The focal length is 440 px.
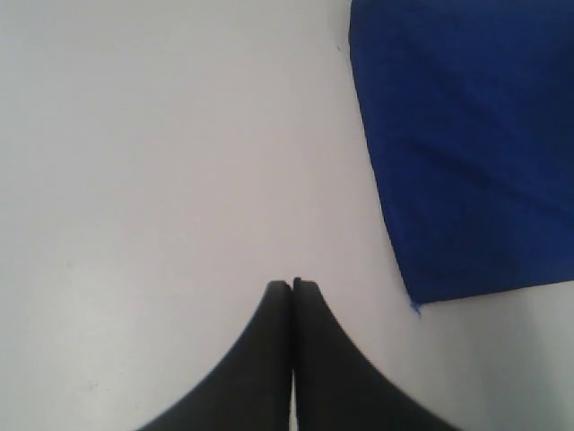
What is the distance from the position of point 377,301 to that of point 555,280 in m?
0.133

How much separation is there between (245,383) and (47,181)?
0.324 metres

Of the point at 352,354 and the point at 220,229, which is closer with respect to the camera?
the point at 352,354

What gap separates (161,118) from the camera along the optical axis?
0.366 meters

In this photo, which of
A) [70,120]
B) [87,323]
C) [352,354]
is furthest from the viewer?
[70,120]

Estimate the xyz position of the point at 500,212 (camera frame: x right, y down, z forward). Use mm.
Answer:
(165, 13, 341)

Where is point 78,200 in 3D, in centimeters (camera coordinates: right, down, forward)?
(-15.7, 0.4, 33.7)

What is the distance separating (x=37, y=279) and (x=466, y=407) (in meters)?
0.307

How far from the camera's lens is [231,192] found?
34.6 cm

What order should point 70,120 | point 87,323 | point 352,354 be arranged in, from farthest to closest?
point 70,120, point 87,323, point 352,354

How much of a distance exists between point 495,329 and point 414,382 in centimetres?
7.1

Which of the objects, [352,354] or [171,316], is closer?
[352,354]

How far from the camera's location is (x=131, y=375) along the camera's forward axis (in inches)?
11.57

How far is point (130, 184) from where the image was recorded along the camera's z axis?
1.127 ft

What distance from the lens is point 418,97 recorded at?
0.366 m

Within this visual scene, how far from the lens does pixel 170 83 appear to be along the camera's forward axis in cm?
38.0

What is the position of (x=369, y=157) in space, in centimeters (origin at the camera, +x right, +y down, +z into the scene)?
(6.9, -3.1, 36.2)

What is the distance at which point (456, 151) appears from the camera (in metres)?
0.354

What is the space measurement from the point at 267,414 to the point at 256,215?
279mm

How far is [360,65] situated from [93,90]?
22.9cm

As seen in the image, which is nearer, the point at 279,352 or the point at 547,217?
the point at 279,352

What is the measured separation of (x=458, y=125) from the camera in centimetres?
35.8

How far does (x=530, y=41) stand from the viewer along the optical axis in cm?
38.4
